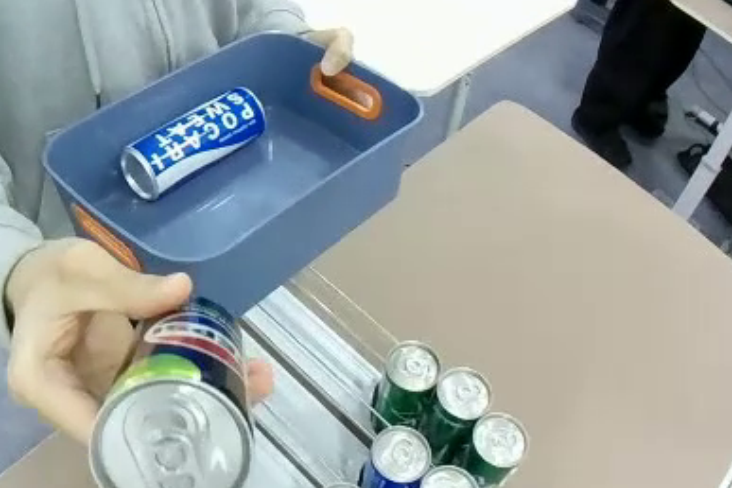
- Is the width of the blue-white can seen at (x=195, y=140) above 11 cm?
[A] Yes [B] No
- B
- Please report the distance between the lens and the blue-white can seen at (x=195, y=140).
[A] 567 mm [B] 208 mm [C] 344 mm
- A
